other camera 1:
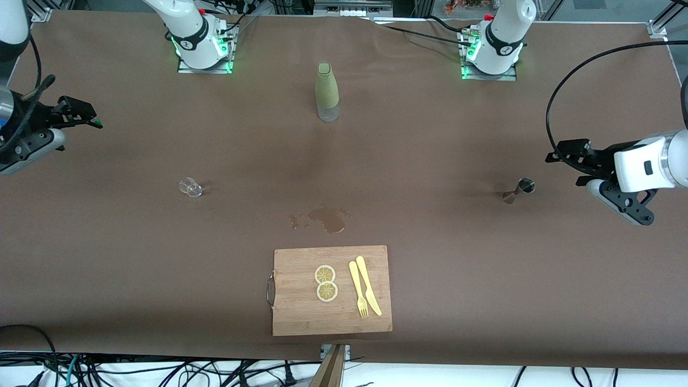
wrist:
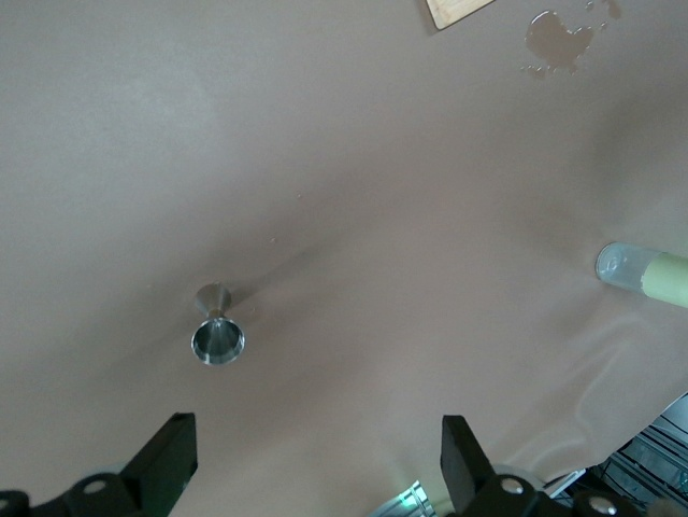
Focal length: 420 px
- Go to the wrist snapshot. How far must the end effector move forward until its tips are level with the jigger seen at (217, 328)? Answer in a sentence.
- Along the tool axis, the jigger seen at (217, 328) sits beyond the tool tip by 0.270 m.
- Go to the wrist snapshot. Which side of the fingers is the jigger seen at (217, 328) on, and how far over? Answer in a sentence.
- Laterally, the jigger seen at (217, 328) lies away from the gripper tips by 0.126 m left.
